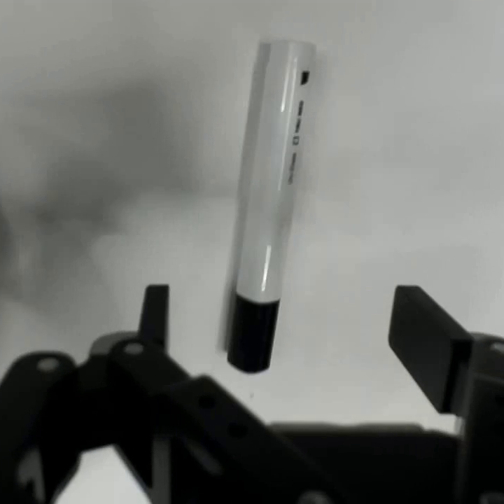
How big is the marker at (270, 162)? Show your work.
Physical size ≈ 14.2 cm
Opposite edges: (241, 370), (288, 41)
Apparent size = √((288 − 241)² + (370 − 41)²) = 332 px
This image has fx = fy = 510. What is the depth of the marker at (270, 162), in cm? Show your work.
Depth = focal length × physical size ÷ apparent size = 510 × 14.2 ÷ 332 = 21.8 cm
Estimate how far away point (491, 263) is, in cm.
26.0
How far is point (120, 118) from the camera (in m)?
0.20
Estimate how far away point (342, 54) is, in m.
0.21
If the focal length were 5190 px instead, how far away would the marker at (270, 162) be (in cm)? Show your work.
Depth = focal length × physical size ÷ apparent size = 5190 × 14.2 ÷ 332 = 222.0 cm
